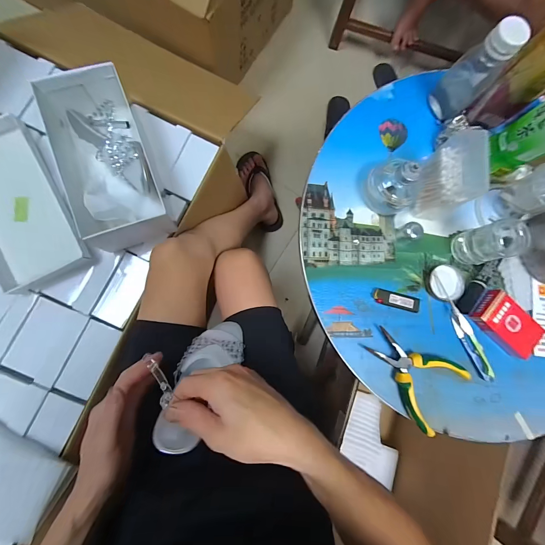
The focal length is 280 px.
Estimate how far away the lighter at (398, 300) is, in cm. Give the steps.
Edges: (372, 294), (419, 306)
Real size across the line of sight ≈ 7.0 cm
Apparent size = sqrt((419 - 372)^2 + (306 - 294)^2) = 49 px
Distance = focal length * real size / apparent size = 280 * 7.0 / 49 = 40.0 cm
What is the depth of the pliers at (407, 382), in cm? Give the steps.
Edges: (379, 326), (466, 379)
Real size across the line of sight ≈ 14.1 cm
Apparent size = sqrt((466 - 379)^2 + (379 - 326)^2) = 102 px
Distance = focal length * real size / apparent size = 280 * 14.1 / 102 = 38.7 cm
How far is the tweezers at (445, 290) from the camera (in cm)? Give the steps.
Edges: (446, 265), (483, 380)
Real size across the line of sight ≈ 17.6 cm
Apparent size = sqrt((483 - 446)^2 + (380 - 265)^2) = 121 px
Distance = focal length * real size / apparent size = 280 * 17.6 / 121 = 40.7 cm
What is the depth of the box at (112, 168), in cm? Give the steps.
Edges: (69, 70), (134, 247)
Real size across the line of sight ≈ 35.1 cm
Apparent size = sqrt((134 - 69)^2 + (247 - 70)^2) = 189 px
Distance = focal length * real size / apparent size = 280 * 35.1 / 189 = 52.0 cm
